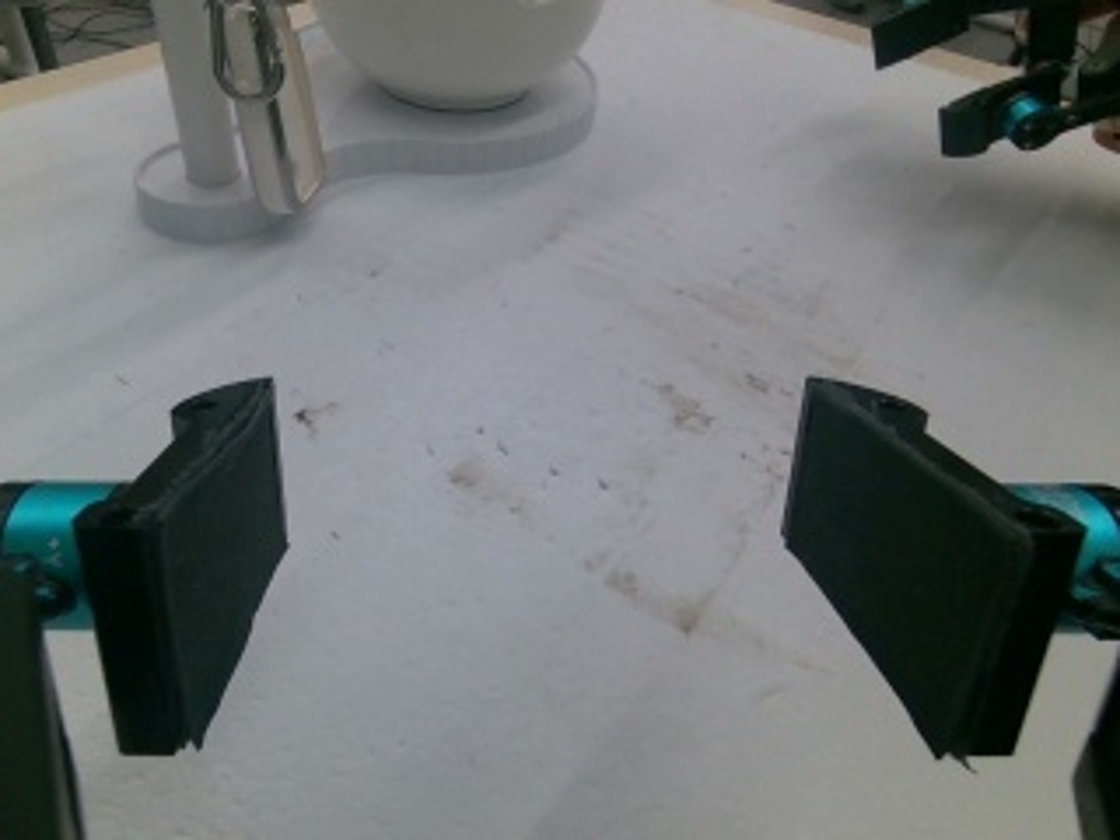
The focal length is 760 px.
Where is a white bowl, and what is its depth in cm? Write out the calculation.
Location: (456, 54)
Edge pixels: (344, 54), (575, 54)
Size in the image = 575 - 344 = 231 px
True size ≈ 10.0 cm
Distance = focal length * true size / size in the image = 760 * 10.0 / 231 = 32.9 cm
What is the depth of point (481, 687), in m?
0.168
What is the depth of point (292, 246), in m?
0.286
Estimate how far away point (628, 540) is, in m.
0.199
